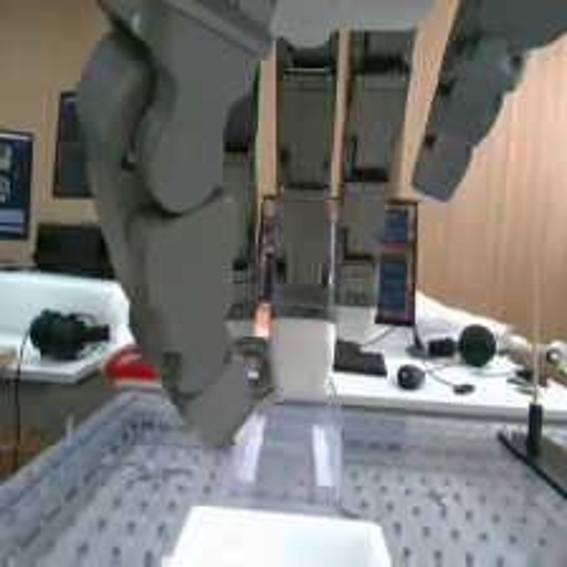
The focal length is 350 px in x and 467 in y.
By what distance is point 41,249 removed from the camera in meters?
1.194

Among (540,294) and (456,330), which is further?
(540,294)

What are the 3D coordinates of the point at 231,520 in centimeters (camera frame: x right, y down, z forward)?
(-3.1, 10.0, 19.3)

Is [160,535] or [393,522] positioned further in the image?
[393,522]

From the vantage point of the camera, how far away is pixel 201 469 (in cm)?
35.0

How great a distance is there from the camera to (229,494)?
31.4cm

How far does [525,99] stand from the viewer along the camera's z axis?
8.401ft

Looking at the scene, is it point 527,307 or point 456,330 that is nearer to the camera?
point 456,330

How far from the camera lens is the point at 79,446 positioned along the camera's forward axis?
373 millimetres

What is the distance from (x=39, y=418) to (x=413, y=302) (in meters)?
1.007

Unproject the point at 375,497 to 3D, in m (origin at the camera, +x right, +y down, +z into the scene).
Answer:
(0.085, 0.156, 0.331)

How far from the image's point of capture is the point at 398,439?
0.445 meters

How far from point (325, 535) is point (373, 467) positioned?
0.209 m

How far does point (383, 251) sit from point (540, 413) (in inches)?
28.59

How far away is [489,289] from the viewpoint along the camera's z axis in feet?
8.574

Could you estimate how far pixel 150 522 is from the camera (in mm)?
278

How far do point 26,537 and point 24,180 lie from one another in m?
1.573

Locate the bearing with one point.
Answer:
[259,358]
